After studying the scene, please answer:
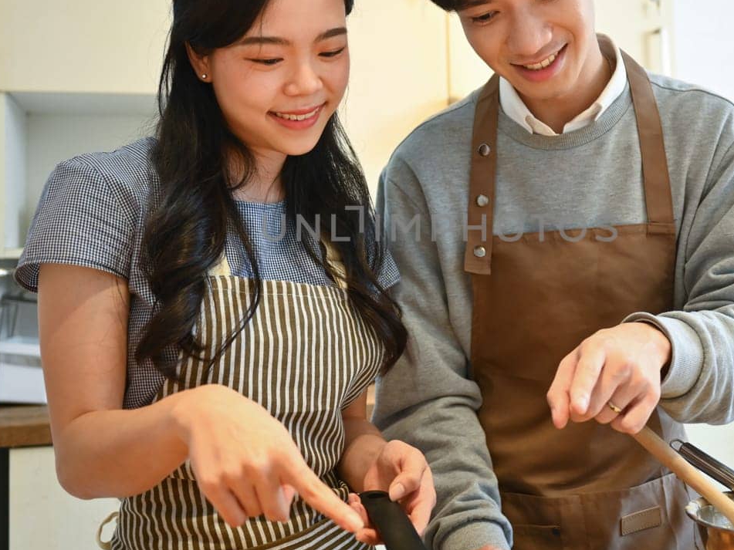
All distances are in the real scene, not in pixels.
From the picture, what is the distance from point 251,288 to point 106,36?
173cm

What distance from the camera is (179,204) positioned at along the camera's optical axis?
1.09 metres

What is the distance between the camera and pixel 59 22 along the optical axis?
8.48ft

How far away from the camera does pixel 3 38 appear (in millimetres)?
2553

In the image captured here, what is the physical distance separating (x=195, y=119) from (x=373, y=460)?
1.48ft

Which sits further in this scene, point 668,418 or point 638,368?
point 668,418

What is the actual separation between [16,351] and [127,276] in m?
1.59

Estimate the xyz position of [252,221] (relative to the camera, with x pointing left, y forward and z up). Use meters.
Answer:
(0.13, 1.17, 0.06)

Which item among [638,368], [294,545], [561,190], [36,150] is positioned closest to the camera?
[638,368]

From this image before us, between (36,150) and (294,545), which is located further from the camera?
(36,150)

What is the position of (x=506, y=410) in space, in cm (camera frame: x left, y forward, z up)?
(-18, 129, -18)

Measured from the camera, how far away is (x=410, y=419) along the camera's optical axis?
126 centimetres

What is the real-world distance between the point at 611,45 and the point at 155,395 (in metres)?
0.78

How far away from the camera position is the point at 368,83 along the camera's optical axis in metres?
2.74

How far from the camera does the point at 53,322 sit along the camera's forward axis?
1032 mm

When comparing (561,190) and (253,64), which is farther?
(561,190)

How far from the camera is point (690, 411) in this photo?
1.06m

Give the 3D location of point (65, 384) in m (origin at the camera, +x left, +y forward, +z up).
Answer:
(0.30, 1.02, -0.11)

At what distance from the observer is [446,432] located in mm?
1231

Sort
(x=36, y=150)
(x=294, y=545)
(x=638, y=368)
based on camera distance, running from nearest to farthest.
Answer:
(x=638, y=368) < (x=294, y=545) < (x=36, y=150)

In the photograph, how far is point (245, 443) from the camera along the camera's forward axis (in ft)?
2.49

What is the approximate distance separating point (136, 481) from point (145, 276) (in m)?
0.21

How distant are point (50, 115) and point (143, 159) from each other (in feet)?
6.43
